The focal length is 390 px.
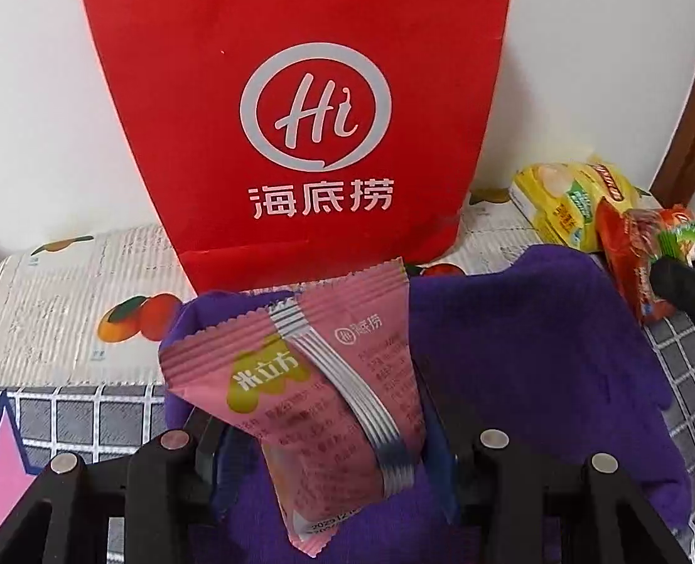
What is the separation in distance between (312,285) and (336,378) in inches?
9.07

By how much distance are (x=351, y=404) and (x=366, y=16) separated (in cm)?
17.6

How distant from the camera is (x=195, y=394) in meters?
0.074

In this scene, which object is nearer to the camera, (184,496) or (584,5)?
(184,496)

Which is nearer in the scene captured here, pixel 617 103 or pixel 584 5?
pixel 584 5

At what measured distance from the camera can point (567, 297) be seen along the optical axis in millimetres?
282

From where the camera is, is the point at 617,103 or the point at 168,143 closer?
the point at 168,143

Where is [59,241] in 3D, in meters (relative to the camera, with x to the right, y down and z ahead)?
(-0.325, -0.043, 0.346)

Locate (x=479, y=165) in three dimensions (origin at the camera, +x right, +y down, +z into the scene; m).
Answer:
(0.150, -0.129, 0.402)

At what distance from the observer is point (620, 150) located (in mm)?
424

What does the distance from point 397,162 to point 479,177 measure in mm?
219

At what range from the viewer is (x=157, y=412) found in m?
0.239

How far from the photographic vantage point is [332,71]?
18.0cm

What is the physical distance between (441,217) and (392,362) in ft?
0.683

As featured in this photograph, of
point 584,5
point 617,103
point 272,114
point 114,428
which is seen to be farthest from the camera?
point 617,103

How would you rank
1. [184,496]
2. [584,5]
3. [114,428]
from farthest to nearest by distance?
[584,5] > [114,428] > [184,496]

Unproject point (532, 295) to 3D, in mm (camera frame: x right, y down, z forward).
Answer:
(149, 12, 285)

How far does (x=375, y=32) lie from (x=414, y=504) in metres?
0.269

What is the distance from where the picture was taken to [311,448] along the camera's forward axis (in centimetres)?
8.0

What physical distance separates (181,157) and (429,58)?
6.11 inches

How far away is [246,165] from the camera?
0.221 metres

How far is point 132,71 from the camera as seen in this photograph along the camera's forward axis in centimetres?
15.5

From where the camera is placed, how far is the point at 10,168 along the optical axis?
268mm
